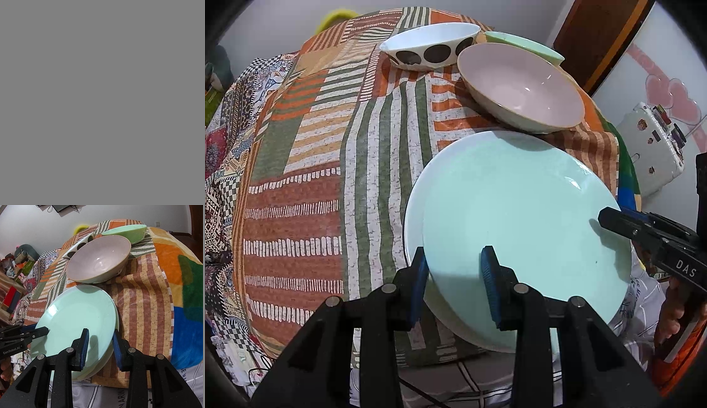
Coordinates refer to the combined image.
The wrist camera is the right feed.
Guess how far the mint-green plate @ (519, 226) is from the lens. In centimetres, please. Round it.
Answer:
about 14 centimetres
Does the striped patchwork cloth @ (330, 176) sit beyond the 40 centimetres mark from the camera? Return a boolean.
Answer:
false
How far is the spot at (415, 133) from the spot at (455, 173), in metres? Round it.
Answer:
about 0.06 metres
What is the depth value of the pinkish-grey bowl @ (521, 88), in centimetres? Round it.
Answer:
about 22 centimetres
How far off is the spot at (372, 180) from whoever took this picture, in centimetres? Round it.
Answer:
about 17 centimetres
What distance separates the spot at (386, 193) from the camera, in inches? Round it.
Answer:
about 6 inches
